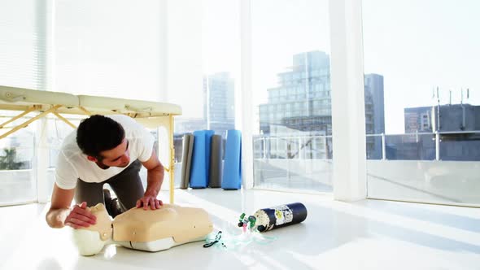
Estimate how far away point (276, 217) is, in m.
2.199
